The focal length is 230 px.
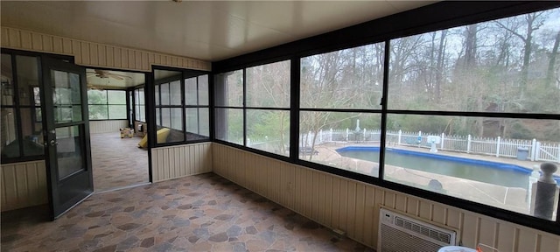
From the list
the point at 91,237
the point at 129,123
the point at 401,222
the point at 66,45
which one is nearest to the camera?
the point at 401,222

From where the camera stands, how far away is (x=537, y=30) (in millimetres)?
1587

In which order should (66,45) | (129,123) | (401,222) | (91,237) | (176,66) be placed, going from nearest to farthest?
1. (401,222)
2. (91,237)
3. (66,45)
4. (176,66)
5. (129,123)

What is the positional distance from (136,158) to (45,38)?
3976 mm

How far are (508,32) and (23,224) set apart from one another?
5.28 metres

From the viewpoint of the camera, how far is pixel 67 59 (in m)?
3.46

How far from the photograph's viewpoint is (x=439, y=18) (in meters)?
1.95

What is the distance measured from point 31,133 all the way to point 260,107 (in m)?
3.27

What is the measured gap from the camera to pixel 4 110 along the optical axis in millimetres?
3113

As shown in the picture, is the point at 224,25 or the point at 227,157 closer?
the point at 224,25

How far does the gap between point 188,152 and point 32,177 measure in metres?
2.24

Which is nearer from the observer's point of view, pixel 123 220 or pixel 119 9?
pixel 119 9

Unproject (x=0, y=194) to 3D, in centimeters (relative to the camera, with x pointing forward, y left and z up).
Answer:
(314, 376, -92)

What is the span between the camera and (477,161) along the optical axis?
186 centimetres

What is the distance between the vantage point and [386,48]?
2.32 meters

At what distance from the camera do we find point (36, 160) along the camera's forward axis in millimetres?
3379

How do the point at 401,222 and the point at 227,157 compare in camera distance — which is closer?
the point at 401,222

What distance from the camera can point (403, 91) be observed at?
223 cm

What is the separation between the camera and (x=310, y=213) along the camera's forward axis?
3129 millimetres

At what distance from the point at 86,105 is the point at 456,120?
4954 mm

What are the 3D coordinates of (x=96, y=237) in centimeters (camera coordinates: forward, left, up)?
(262, 206, -125)

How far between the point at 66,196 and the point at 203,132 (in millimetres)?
2425

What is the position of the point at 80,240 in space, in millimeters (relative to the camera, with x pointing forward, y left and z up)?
(2566, 2197, -1255)
